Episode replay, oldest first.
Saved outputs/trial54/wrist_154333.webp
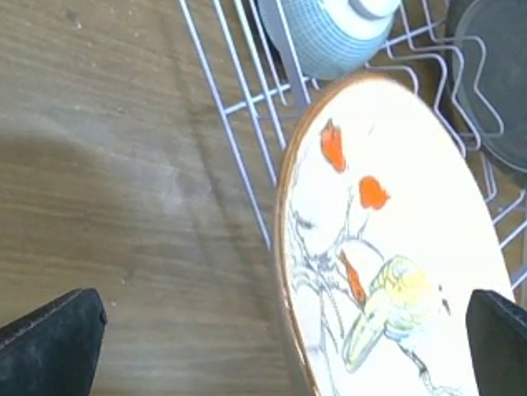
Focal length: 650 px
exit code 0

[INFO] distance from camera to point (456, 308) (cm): 28.8
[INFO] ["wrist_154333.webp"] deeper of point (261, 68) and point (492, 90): point (492, 90)
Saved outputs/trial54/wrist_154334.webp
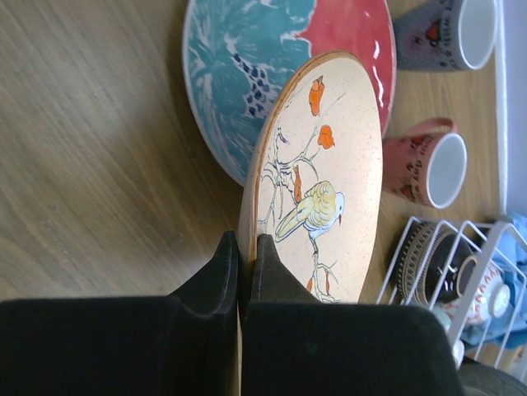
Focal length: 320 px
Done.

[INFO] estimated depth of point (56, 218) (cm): 20.3
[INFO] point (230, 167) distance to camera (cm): 23.7
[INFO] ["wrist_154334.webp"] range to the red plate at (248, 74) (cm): 24.4
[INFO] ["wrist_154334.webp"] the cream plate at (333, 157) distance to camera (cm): 21.2
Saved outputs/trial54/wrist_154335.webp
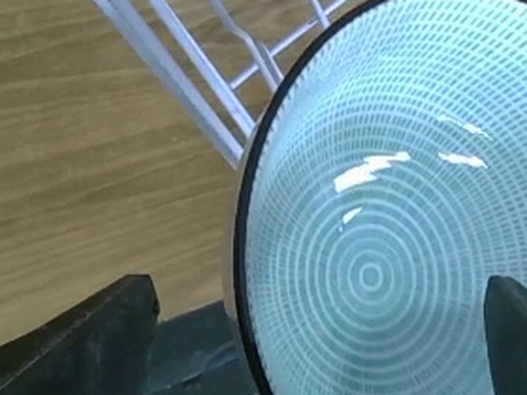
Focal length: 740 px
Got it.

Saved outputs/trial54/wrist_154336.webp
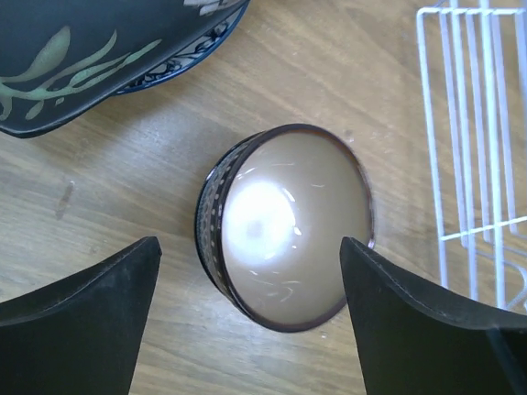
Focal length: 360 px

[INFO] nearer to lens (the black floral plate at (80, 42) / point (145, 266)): point (145, 266)
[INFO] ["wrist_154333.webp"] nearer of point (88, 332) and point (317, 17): point (88, 332)
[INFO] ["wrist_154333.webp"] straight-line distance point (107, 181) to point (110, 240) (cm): 3.5
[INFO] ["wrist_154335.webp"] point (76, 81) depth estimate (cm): 29.5
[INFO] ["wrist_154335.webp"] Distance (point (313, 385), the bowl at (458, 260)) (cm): 4.9
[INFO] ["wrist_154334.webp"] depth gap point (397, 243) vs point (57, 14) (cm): 24.3
